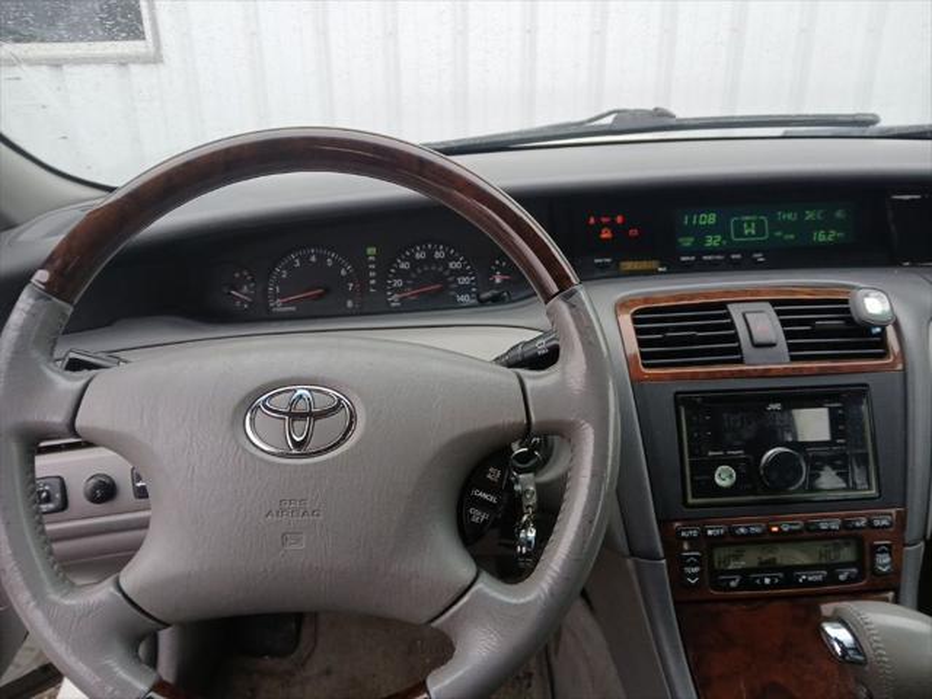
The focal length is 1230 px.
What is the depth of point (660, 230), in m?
1.219
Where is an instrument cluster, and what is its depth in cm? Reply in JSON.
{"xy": [361, 274], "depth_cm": 122.6}
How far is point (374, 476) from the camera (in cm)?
86.3
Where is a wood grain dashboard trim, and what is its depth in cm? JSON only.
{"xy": [743, 369], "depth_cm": 110.0}
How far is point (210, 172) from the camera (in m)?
0.863
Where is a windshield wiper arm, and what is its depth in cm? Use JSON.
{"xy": [641, 124], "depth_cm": 122.6}
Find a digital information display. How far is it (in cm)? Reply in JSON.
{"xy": [765, 227], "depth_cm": 122.7}
